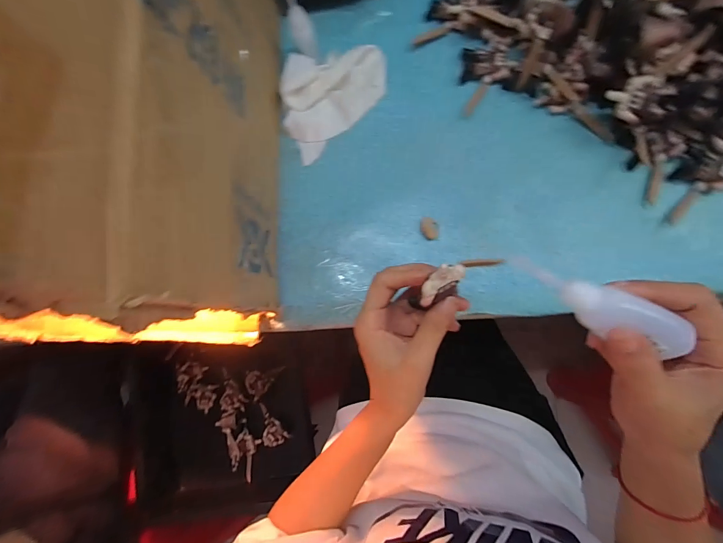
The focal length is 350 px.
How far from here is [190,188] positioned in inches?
8.62

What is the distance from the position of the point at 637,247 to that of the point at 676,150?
9.8cm

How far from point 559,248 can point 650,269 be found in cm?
8.5

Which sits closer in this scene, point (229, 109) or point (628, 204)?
point (229, 109)

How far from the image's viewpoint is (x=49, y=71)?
13.5cm

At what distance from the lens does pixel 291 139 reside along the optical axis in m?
0.397

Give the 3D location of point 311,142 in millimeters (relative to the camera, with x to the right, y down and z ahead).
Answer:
(-57, -147, 399)

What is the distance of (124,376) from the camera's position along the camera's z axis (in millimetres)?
655

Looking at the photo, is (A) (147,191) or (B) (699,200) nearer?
(A) (147,191)

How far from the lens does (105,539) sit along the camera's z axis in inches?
22.56

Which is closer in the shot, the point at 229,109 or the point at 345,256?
the point at 229,109

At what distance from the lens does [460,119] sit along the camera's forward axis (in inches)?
14.78

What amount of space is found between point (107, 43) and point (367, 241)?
0.843 feet

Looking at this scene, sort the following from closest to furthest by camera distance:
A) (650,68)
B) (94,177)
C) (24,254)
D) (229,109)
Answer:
(24,254)
(94,177)
(229,109)
(650,68)

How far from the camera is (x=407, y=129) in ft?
1.268

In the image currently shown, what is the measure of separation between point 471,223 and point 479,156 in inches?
2.84

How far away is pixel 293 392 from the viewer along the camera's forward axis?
0.647 m

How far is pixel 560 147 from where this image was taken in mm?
362

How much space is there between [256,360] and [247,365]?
21 millimetres

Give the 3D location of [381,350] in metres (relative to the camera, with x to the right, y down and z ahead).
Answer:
(0.015, 0.057, 0.253)

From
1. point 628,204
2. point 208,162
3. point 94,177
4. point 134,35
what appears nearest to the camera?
point 94,177

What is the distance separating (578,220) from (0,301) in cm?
42.1

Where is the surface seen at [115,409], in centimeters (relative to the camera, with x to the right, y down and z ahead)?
(-44.7, 25.0, 63.5)
